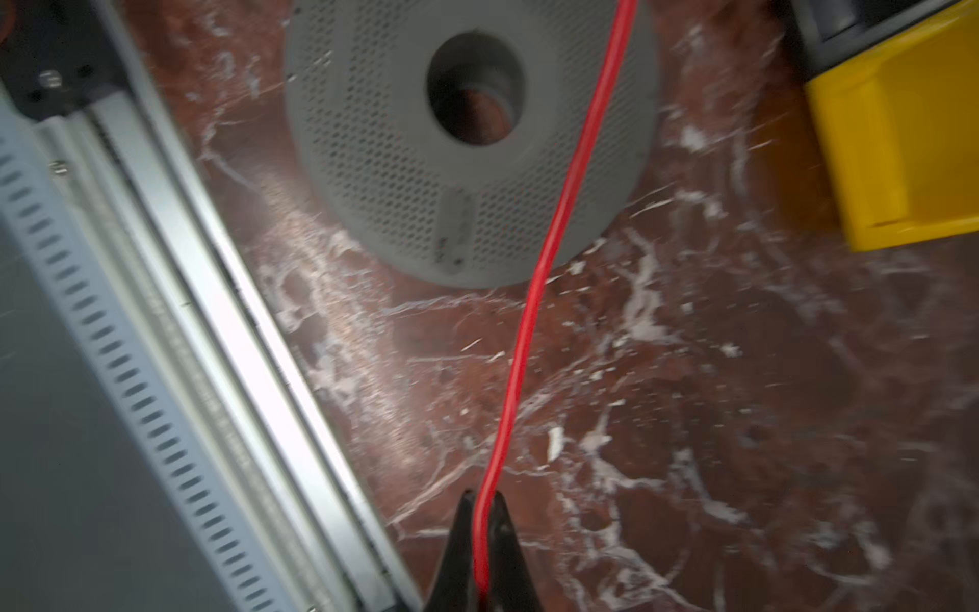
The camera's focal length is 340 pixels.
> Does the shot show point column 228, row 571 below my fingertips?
yes
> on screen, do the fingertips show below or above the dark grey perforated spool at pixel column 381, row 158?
below
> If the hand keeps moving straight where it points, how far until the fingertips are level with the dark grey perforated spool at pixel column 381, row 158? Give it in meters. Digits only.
0.137
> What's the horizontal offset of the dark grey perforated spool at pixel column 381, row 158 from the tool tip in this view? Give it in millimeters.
left by 48
